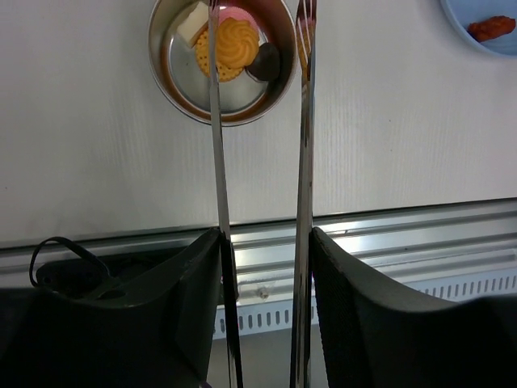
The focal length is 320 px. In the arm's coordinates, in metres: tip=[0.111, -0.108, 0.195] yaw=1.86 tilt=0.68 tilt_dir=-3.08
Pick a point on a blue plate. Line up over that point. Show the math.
Blue plate: pixel (462, 12)
Spot straight below the gripper: (234, 175)
Gap right in the image ≈ 0.239 m
Gap up in the image ≈ 0.166 m
Image right, in the arm's axes = (cos(yaw), sin(yaw)) = (cos(1.86), sin(1.86)) = (-0.285, 0.958)
Image up, in the arm's axes = (-sin(yaw), cos(yaw)) = (-0.958, -0.285)
Move = gap right · image right + gap up · image up = 0.239 · (-0.285, 0.958) + 0.166 · (-0.958, -0.285) = (-0.227, 0.182) m
New position = tip + move = (0.111, -0.108) + (-0.227, 0.182) = (-0.116, 0.074) m
Distance to move = √((-0.227)² + 0.182²) = 0.291 m
Lined up to begin with (within 0.02 m)? 0.291 ≥ 0.02, so no
